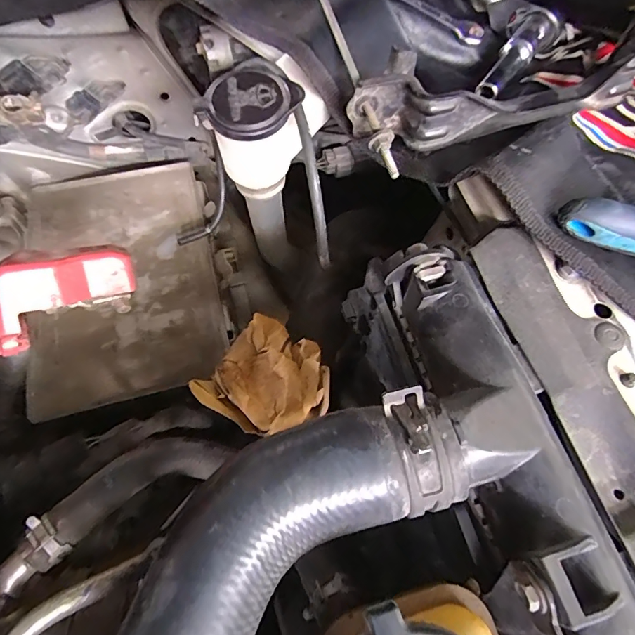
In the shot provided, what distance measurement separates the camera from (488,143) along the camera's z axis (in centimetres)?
27.6

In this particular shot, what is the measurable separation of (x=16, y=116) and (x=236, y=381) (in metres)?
0.321

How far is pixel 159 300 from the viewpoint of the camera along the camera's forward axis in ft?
1.500

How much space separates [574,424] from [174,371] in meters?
0.338

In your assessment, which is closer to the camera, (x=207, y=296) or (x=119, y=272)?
(x=119, y=272)

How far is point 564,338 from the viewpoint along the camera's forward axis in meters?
0.224

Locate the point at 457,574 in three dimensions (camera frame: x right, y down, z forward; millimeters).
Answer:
(81, 149, 248)

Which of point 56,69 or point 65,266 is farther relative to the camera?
point 56,69

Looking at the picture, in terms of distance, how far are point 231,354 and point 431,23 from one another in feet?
0.933

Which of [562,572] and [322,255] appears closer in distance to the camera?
[562,572]

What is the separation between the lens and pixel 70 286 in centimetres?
28.5

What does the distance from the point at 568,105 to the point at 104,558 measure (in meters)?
0.426

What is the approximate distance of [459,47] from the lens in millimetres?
321

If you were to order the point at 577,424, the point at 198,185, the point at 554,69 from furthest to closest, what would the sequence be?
the point at 198,185
the point at 554,69
the point at 577,424

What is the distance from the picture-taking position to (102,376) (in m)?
0.414

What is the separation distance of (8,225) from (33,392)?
194mm

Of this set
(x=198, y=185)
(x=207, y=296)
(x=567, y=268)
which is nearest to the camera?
(x=567, y=268)

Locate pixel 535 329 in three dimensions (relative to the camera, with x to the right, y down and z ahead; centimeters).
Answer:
(11.4, 0.6, 22.4)

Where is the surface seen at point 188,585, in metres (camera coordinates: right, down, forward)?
(-0.047, 0.097, 0.155)

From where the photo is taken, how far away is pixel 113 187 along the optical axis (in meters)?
0.523

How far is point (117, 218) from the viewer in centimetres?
50.0

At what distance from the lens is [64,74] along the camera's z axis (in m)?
0.466

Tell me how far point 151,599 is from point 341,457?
8.7cm
